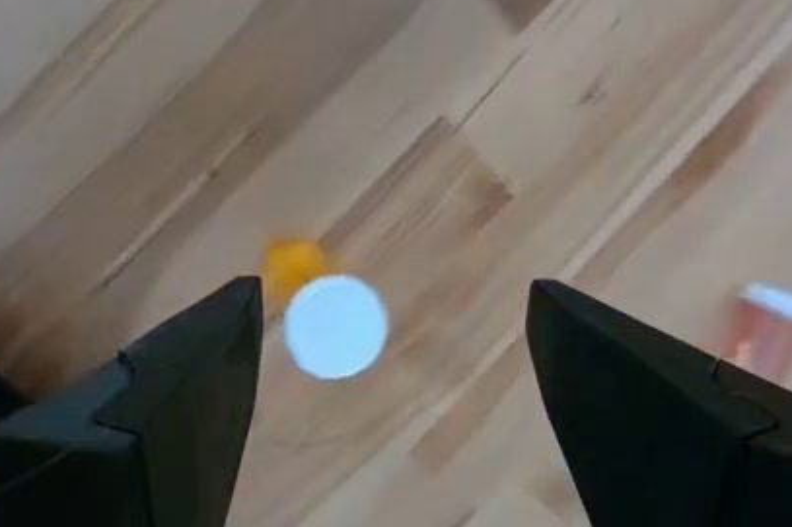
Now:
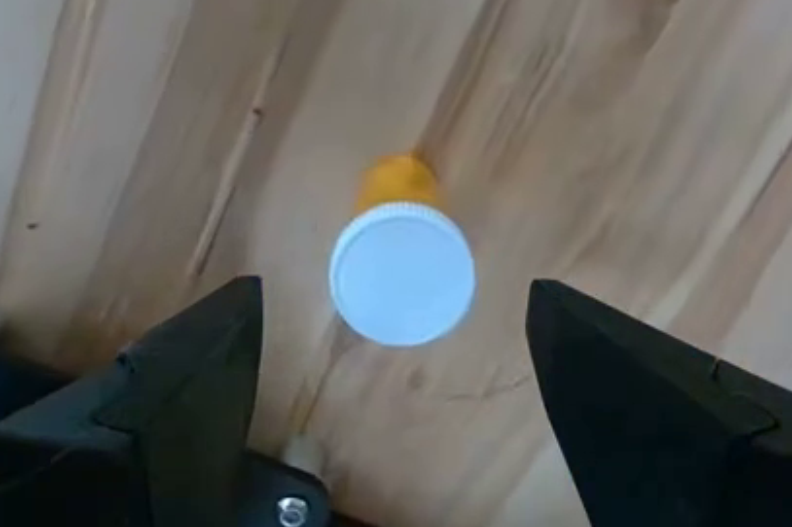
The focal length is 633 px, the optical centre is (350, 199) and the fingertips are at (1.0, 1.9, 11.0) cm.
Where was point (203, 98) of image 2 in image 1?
[171, 146]
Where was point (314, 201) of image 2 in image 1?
[226, 257]
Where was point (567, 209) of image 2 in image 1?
[405, 315]
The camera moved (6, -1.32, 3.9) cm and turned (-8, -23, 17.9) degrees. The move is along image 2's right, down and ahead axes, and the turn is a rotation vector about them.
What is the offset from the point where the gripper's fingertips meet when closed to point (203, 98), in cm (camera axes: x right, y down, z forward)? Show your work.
Match in image 1: (171, 146)
Lens distortion: small
With the camera's turn undone = (171, 146) rotated by (8, 23, -17.9) degrees = (404, 77)
Disparity in x = 404 - 203 = 201 px
Pixels from centre = 404 - 350 = 54 px
Depth = (focal length · move right - pixels from centre · move ahead) / disparity = (633 · 6 - 54 · 3.9) / 201 = (3798 - 210.6) / 201 = 3587.4 / 201 = 17.8 cm
Right of the camera = (x - centre x) · depth / focal length = (203 - 350) · 17.8 / 633 = -4.1 cm
Down from the camera = (y - centre y) · depth / focal length = (98 - 199) · 17.8 / 633 = -2.8 cm
Offset = (right, down, depth) - fingertips = (-4.1, -2.8, 17.8) - (1.0, 1.9, 11.0) = (-5.1, -4.7, 6.8) cm
Between the fingers? no
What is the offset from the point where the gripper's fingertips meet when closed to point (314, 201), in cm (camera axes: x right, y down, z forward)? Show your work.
Match in image 1: (226, 257)
Lens distortion: small
With the camera's turn undone = (226, 257) rotated by (8, 23, -17.9) degrees = (490, 164)
Disparity in x = 490 - 314 = 176 px
Pixels from centre = 490 - 350 = 140 px
Depth = (focal length · move right - pixels from centre · move ahead) / disparity = (633 · 6 - 140 · 3.9) / 176 = (3798 - 546) / 176 = 3252 / 176 = 18.5 cm
Right of the camera = (x - centre x) · depth / focal length = (314 - 350) · 18.5 / 633 = -1.1 cm
Down from the camera = (y - centre y) · depth / focal length = (201 - 199) · 18.5 / 633 = 0.1 cm
Offset = (right, down, depth) - fingertips = (-1.1, 0.1, 18.5) - (1.0, 1.9, 11.0) = (-2.1, -1.8, 7.5) cm
Between the fingers? no
